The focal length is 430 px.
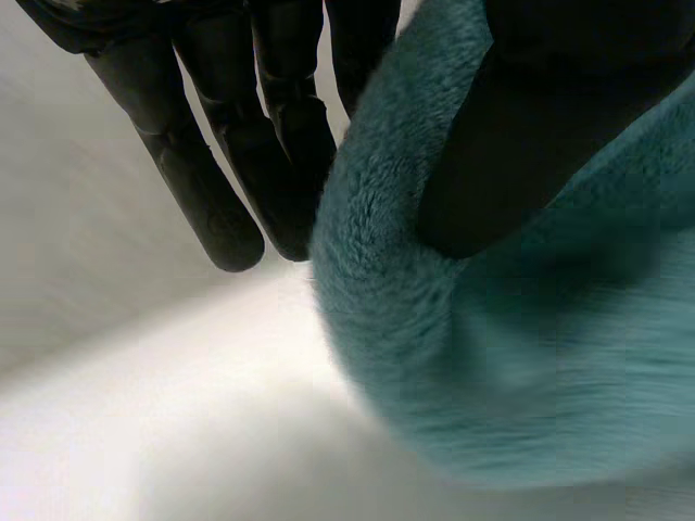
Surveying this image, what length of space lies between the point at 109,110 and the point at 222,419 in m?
0.386

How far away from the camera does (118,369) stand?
42.6cm

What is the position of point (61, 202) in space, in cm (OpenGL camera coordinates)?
(-31.9, 6.9, -46.9)

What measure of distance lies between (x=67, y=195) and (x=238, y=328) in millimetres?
248

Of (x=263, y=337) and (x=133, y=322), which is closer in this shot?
(x=263, y=337)

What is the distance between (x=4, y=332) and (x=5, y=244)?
9.4 centimetres

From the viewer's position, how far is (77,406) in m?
0.372

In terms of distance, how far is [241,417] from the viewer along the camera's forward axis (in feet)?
1.034

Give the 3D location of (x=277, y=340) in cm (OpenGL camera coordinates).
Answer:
(-6.6, -7.1, -39.8)

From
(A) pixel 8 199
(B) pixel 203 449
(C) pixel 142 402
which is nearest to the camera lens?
(B) pixel 203 449

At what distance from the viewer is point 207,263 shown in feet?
1.834

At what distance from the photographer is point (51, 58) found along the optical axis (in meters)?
0.456

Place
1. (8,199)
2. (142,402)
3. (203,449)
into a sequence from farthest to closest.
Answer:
(8,199), (142,402), (203,449)

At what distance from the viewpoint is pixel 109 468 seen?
0.289 metres

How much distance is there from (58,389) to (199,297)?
18.2 cm

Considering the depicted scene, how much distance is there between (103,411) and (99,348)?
173mm

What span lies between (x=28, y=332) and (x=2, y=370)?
4.5 cm

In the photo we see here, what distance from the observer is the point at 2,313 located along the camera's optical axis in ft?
1.471

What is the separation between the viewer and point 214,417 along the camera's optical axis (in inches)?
12.58

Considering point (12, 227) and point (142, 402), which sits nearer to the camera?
point (142, 402)

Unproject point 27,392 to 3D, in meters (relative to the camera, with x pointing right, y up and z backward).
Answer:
(-0.330, -0.132, -0.434)

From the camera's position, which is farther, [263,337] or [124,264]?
[124,264]

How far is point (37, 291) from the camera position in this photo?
463mm
